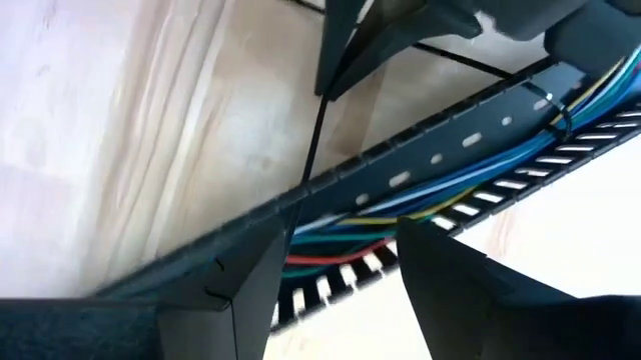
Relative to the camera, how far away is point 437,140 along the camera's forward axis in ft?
0.576

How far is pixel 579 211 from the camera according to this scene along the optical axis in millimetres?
202

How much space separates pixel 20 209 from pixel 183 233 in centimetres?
8.3

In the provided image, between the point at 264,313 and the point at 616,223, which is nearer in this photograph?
the point at 264,313

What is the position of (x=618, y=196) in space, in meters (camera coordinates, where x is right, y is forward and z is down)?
(0.188, 0.204, 0.010)

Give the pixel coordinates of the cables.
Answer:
[471,180]

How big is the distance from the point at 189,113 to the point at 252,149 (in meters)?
0.038

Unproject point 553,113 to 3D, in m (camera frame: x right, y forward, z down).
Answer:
(0.130, 0.182, -0.038)

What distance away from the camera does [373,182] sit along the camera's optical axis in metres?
0.176

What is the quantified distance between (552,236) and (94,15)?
289mm

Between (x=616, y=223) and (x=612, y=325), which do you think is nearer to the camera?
(x=612, y=325)

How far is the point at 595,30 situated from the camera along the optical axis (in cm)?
11.2

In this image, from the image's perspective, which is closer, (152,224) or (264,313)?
(264,313)

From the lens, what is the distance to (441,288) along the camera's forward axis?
0.077 metres

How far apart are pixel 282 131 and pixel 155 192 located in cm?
7.6

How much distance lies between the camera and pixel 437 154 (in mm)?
179

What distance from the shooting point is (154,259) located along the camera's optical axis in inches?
6.93

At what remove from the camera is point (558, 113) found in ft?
0.597
